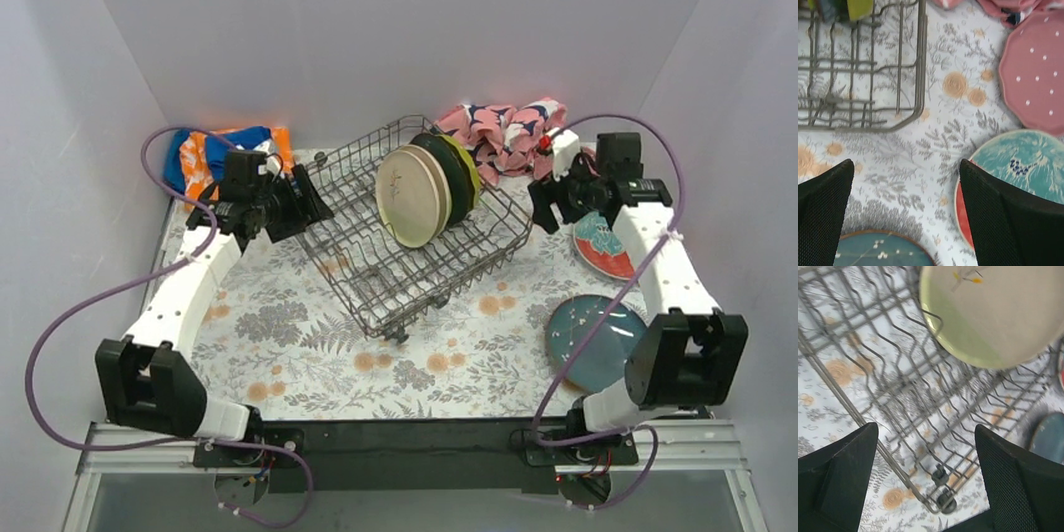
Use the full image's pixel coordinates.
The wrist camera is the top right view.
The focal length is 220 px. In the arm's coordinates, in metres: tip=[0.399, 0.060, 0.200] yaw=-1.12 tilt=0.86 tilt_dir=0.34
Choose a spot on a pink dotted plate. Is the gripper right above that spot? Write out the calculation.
Pink dotted plate: at (1043, 69)
Where the gripper would land: (892, 145)
Offset right in the image ≈ 0.243 m
Offset up in the image ≈ 0.123 m
Image right, in the arm's axes = (cos(yaw), sin(yaw)) = (cos(-1.12), sin(-1.12)) = (0.436, -0.900)
Image up, in the arm's axes = (-sin(yaw), cos(yaw)) = (0.900, 0.436)
Move = offset right · image right + offset up · image up = 0.243 · (0.436, -0.900) + 0.123 · (0.900, 0.436) = (0.217, -0.165) m
Goal = tip + move = (0.399, 0.060) + (0.217, -0.165) = (0.616, -0.105) m
Distance to move = √(0.217² + (-0.165)²) = 0.273 m
Lined up (within 0.02 m)? 0.273 ≥ 0.02, so no
